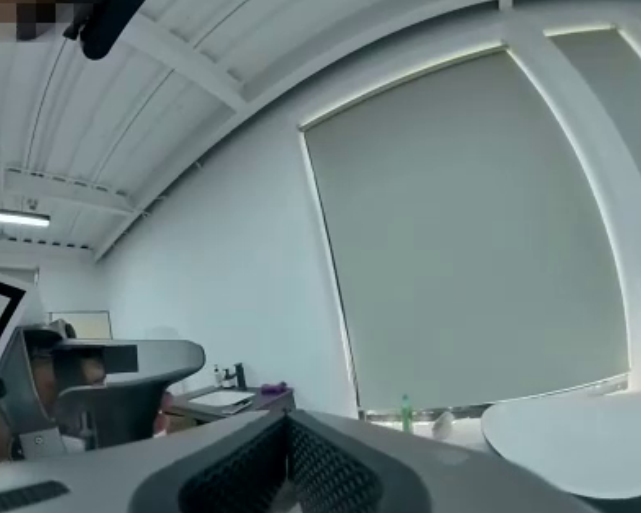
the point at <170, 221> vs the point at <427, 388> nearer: point at <427, 388>
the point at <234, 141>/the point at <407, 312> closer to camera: point at <407, 312>
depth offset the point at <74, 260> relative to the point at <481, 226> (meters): 1.77
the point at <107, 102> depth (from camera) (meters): 1.39
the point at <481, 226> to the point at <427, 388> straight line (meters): 0.93
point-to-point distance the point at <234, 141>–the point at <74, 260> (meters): 3.68
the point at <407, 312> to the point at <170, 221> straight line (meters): 2.41
